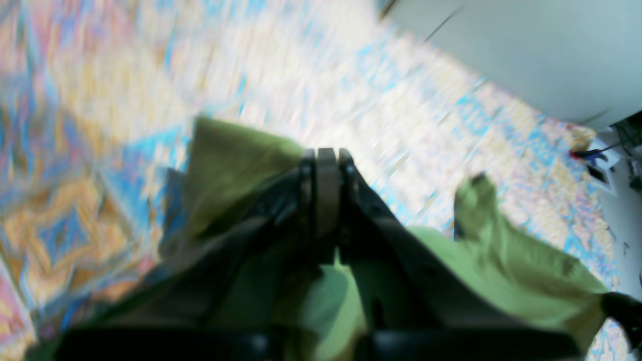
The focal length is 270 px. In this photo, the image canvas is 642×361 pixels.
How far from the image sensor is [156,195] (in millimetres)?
245

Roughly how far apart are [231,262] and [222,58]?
0.324 metres

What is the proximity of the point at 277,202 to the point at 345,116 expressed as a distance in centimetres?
31.5

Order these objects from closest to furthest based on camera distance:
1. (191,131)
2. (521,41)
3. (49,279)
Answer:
(49,279) < (191,131) < (521,41)

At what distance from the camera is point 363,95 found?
16.34 inches

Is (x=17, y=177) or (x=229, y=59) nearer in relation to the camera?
(x=17, y=177)

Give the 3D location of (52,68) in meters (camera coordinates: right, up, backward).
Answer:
(-0.244, 0.103, -0.239)

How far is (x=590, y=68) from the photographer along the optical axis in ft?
1.878

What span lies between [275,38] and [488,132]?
1.470ft

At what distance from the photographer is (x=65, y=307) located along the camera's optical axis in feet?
0.637

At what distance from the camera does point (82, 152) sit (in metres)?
0.230

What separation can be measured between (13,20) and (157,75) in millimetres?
120

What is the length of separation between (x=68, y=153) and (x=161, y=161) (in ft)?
0.221

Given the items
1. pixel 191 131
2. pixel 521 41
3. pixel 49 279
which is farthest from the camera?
pixel 521 41

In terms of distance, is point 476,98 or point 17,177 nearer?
point 17,177

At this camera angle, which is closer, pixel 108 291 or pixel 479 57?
pixel 108 291

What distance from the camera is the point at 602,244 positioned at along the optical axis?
0.614 meters

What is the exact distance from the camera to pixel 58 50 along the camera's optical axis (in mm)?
246

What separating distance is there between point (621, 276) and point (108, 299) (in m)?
0.933

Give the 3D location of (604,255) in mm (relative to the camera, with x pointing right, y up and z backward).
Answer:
(623, -161, -599)

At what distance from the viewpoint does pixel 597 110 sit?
2.233ft

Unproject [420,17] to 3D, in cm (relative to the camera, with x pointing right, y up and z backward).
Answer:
(17.4, 30.6, -49.9)

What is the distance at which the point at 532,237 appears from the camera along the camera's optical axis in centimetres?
49.0
